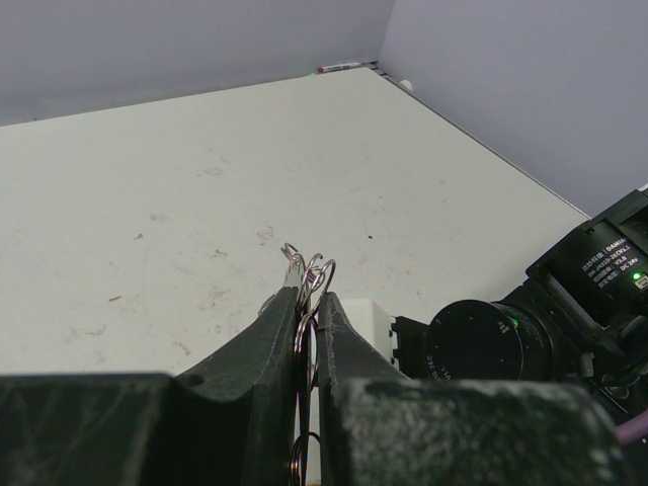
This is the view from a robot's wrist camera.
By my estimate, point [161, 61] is 0.74 m from the camera.
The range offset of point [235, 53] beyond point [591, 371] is 0.58 m.
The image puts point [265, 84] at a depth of 0.86 m.
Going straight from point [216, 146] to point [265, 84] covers 0.24 m.
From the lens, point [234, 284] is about 0.50 m away.
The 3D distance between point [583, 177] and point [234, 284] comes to 0.67 m.
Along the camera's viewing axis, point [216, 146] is 0.68 m out.
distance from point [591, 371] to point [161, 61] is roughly 0.76 m
